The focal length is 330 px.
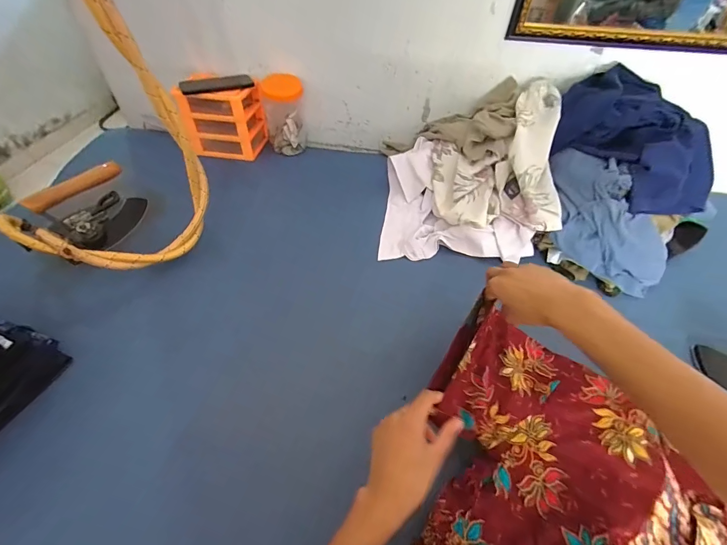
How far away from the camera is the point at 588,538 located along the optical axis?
37.2cm

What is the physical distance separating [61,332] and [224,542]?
0.410 metres

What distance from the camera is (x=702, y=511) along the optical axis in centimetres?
41.4

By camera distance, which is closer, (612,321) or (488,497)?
(612,321)

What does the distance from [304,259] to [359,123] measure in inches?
17.87

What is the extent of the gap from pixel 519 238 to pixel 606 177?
17.0 cm

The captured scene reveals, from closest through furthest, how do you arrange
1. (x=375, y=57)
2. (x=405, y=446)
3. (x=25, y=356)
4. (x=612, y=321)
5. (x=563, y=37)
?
(x=612, y=321), (x=405, y=446), (x=25, y=356), (x=563, y=37), (x=375, y=57)

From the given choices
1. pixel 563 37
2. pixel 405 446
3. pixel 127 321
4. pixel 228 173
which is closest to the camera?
pixel 405 446

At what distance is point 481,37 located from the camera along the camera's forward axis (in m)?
0.715

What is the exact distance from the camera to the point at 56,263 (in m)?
0.629

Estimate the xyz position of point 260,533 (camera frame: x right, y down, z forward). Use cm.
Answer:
(-15.0, 38.0, 48.1)

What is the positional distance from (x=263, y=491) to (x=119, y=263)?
460 millimetres

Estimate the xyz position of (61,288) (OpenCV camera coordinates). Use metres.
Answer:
(-0.551, 0.029, 0.603)

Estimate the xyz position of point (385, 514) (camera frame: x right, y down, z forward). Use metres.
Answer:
(0.021, 0.234, 0.318)

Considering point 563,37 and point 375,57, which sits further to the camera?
point 375,57

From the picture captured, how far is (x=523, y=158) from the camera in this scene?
2.088 feet

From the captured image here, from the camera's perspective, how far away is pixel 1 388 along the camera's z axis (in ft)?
1.503

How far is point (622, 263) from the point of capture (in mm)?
606

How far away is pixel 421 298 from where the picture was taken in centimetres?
63.3

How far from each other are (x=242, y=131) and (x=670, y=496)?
100.8 cm

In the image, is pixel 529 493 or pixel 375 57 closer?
pixel 529 493

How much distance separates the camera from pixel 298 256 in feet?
2.229

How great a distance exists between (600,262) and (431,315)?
327 millimetres
